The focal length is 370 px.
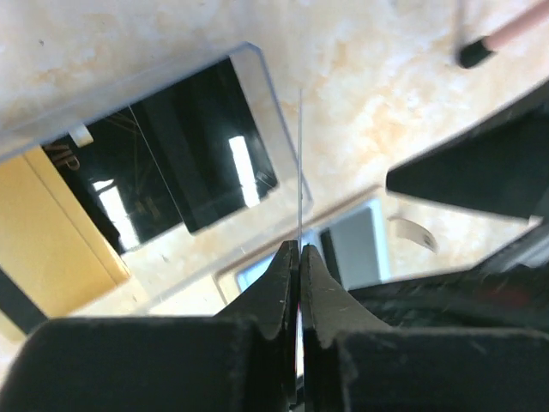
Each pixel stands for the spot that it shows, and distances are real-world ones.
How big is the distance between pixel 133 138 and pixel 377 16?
18.8 centimetres

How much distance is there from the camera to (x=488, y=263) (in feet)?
1.50

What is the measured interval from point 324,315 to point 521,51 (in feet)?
1.31

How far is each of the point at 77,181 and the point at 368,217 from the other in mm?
219

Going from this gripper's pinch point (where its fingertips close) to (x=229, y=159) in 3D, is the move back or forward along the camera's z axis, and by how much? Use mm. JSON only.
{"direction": "forward", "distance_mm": 72}

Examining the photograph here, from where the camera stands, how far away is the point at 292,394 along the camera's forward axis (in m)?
0.06

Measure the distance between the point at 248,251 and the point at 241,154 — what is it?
0.279ft

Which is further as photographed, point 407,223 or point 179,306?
point 407,223

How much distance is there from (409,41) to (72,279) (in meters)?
0.28

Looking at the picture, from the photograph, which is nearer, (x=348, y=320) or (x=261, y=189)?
(x=348, y=320)

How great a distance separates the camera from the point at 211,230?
0.851 feet

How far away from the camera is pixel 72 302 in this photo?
19.8 centimetres

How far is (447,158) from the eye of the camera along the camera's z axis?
5.73 inches

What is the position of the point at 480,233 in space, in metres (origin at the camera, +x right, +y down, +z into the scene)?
(0.247, 0.033, 0.426)

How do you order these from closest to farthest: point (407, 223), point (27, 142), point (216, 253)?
point (27, 142)
point (216, 253)
point (407, 223)

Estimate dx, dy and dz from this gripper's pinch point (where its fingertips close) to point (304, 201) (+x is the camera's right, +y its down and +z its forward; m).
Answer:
(0.013, -0.023, 0.139)

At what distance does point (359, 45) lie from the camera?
0.26m

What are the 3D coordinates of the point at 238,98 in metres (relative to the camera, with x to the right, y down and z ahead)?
(-0.020, -0.062, 0.215)

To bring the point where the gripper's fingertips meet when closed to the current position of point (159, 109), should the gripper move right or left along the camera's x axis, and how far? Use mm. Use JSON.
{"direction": "left", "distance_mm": 72}

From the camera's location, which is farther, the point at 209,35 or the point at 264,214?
the point at 264,214

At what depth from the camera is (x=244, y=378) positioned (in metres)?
0.03

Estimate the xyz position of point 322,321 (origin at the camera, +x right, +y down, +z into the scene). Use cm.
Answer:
(1.0, 2.3, 7.4)

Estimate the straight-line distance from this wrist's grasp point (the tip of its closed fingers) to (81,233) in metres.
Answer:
0.11

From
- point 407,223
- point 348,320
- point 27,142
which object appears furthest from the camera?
point 407,223

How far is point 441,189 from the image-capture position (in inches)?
6.16

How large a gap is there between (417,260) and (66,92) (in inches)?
13.37

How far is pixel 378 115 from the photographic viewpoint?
0.29 metres
